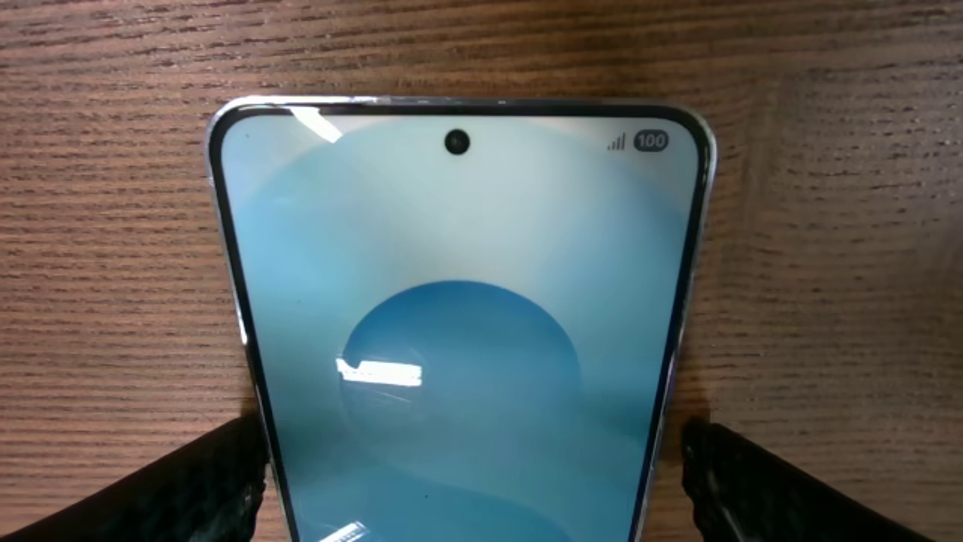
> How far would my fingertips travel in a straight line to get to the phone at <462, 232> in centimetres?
4.4 centimeters in a straight line.
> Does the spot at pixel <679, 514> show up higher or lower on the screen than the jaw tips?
The spot at pixel <679, 514> is lower in the picture.
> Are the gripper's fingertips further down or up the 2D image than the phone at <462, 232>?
In the 2D image, the gripper's fingertips appear further down.
